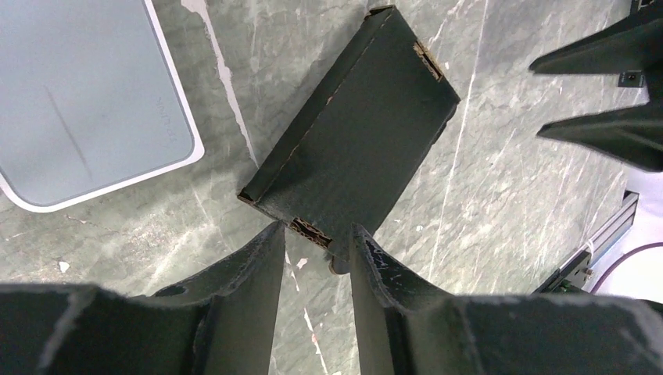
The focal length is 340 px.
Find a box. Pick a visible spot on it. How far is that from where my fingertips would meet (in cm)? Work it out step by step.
Where the fingertips would meet: at (316, 229), depth ≈ 14.9 cm
Box: at (327, 183), depth ≈ 18.4 cm
Forward = object depth - fingertip depth = 18.4 - 14.9 = 3.5 cm
Right of the fingertips ≈ 0.5 cm
Down from the fingertips ≈ -2.1 cm
Distance = sqrt(forward^2 + right^2 + down^2) = sqrt(3.5^2 + 0.5^2 + (-2.1)^2) = 4.1 cm
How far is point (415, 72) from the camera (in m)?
0.197
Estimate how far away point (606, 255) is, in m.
0.605
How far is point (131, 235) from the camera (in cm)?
16.5
